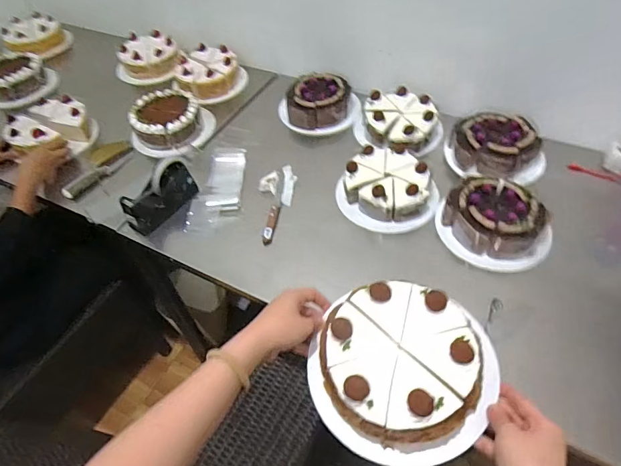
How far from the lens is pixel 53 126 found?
101.2 cm

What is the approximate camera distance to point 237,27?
3.631ft

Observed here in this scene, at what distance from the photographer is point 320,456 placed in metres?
0.850

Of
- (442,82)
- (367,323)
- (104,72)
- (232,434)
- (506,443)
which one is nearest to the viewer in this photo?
(506,443)

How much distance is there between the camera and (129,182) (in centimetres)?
94.9

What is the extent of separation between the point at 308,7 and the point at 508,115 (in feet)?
1.843

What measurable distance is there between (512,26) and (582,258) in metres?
0.548

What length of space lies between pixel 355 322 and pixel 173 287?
2.517 ft

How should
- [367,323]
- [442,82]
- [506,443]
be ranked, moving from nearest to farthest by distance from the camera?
[506,443] < [367,323] < [442,82]

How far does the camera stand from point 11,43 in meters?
1.208

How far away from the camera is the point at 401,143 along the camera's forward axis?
877mm

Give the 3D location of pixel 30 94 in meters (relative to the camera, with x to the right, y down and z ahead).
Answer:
(-0.757, -0.376, 1.127)

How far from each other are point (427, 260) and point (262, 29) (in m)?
0.738

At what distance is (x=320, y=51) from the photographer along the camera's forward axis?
1.105 m

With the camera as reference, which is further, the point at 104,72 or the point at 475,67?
the point at 104,72

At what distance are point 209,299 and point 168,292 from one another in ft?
0.377

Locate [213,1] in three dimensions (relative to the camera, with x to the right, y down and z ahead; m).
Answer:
(-0.249, -0.597, 1.074)

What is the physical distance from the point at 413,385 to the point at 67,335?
0.947 m

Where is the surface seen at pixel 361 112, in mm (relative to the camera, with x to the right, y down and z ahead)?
(124, -291, 1011)

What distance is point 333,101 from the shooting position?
0.988 meters

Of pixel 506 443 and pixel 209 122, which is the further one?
pixel 209 122

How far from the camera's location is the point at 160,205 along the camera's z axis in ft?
2.739

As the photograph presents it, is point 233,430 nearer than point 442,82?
Yes
